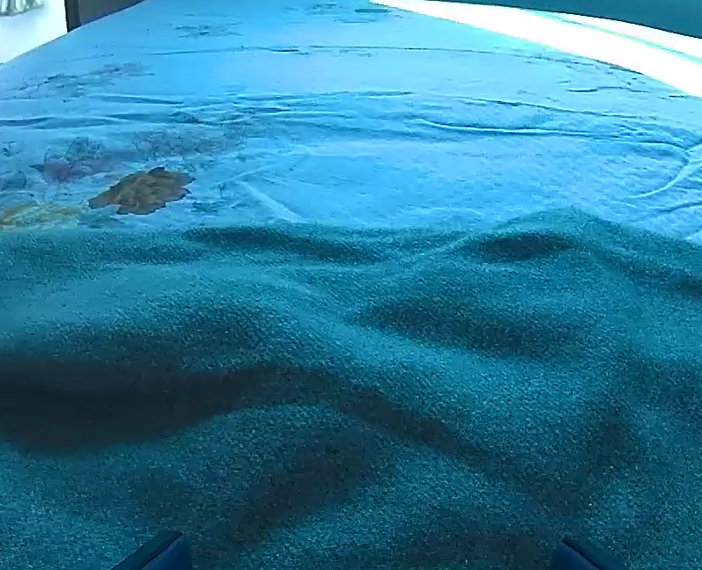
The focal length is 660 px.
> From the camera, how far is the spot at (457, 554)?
0.140 metres
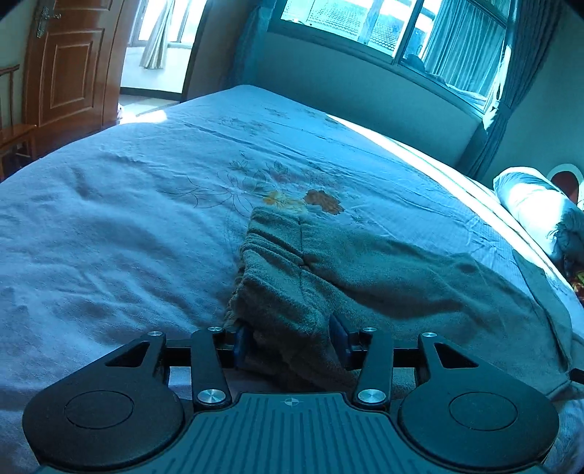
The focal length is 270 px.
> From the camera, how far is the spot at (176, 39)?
2.328 metres
